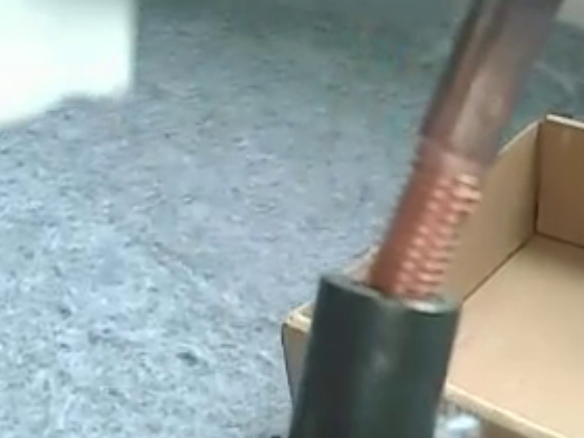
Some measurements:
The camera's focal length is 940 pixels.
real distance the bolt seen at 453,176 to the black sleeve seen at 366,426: 0.03 meters
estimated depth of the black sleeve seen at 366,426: 0.11 meters
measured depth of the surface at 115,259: 0.38 meters
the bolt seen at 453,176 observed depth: 0.11 meters
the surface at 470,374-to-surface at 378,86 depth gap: 0.20 meters
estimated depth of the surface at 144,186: 0.43 meters
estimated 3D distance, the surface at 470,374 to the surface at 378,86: 0.23 meters
